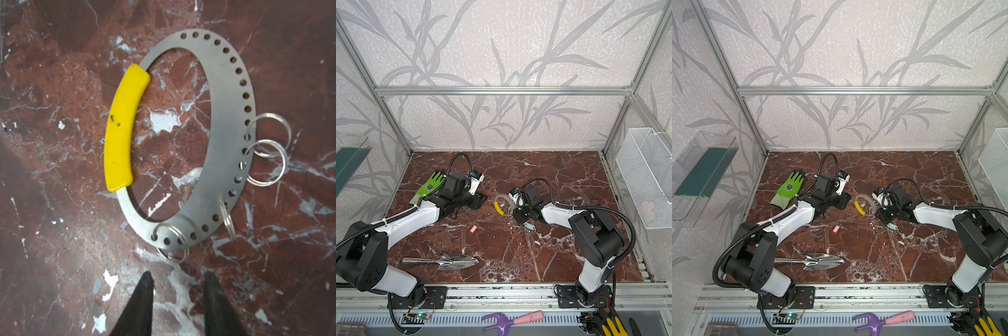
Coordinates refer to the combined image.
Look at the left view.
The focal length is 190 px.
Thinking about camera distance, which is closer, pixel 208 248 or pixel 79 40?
pixel 208 248

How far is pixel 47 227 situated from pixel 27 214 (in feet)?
0.064

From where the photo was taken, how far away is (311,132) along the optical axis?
107 mm

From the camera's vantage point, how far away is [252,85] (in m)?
0.118

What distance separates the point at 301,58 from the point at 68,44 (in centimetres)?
16.7

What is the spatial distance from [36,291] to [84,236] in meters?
0.048

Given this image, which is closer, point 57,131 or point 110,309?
point 110,309

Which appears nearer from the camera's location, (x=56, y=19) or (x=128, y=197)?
(x=128, y=197)

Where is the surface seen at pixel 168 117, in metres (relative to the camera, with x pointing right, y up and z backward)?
(0.000, 0.031, -0.128)

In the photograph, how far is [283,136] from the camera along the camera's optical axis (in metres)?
0.110

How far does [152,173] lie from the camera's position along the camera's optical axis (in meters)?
0.125

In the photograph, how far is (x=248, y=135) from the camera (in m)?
0.113

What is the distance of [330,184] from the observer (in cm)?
10.1

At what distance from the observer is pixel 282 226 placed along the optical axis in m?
0.103

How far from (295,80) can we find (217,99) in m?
0.047

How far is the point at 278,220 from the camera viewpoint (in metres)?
0.104

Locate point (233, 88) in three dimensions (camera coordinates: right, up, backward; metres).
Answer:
(0.041, 0.046, -0.119)

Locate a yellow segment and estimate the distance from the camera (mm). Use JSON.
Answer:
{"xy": [121, 128], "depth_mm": 129}
